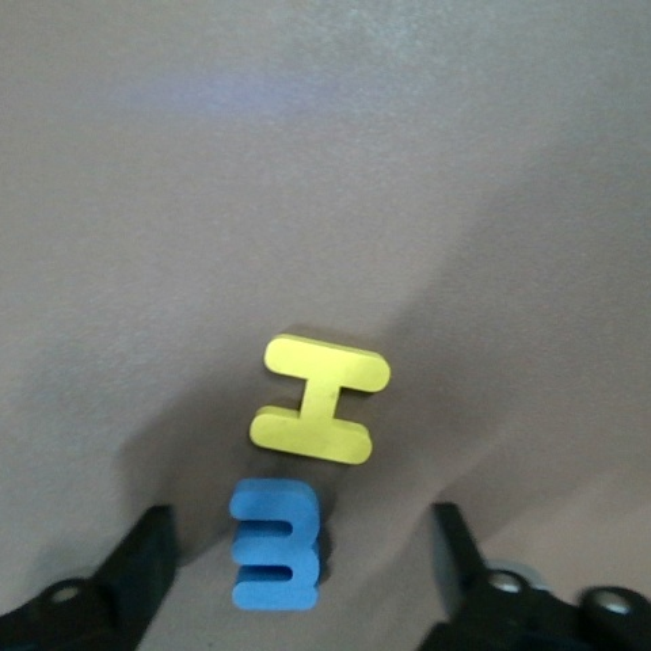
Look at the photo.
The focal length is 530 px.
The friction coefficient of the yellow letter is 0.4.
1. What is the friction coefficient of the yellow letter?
The yellow letter's friction coefficient is 0.4.
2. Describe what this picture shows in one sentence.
A yellow letter shaped like an H or I and a blue letter shaped like an m lie on a plain grey surface, with two black gripper fingers at the bottom corners.
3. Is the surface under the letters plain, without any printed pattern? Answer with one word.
Yes
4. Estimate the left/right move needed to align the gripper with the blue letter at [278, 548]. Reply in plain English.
0.6 centimetres to the left or so.
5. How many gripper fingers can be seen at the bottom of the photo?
There are two gripper fingers.
